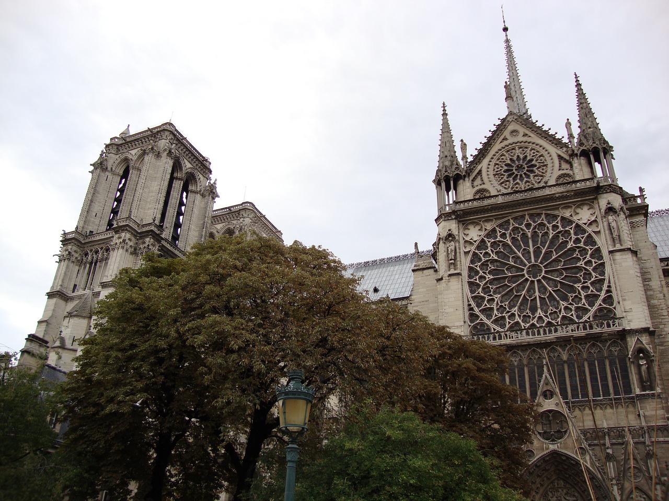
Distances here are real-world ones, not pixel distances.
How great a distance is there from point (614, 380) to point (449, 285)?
9598mm

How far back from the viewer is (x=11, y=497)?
15.9m

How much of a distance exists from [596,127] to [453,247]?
37.7 ft

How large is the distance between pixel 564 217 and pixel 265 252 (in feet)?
62.9

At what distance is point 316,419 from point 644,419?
1494 cm

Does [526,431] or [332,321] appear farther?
[526,431]

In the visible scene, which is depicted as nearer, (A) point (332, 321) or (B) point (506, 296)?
(A) point (332, 321)

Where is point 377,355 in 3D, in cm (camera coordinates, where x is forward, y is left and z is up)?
(1836, -136, -335)

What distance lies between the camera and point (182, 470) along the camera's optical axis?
69.6ft

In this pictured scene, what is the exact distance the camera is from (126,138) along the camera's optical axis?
58062 mm

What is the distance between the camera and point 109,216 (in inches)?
2124

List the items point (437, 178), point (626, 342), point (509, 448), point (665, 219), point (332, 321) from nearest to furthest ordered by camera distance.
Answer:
point (332, 321), point (509, 448), point (626, 342), point (437, 178), point (665, 219)

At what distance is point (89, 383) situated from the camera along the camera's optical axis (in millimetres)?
21375

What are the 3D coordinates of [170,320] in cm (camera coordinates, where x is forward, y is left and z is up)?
(1920, 549, -234)

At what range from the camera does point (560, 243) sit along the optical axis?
31812 millimetres

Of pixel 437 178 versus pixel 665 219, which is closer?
pixel 437 178

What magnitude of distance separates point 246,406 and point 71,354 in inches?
1193

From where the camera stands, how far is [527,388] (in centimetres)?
2798

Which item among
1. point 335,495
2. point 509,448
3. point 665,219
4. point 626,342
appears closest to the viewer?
point 335,495

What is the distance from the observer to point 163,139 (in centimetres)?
5559

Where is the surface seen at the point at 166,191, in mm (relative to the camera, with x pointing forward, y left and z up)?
(54000, 15819, 5585)

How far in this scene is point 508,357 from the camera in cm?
2505

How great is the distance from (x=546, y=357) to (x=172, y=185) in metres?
41.1
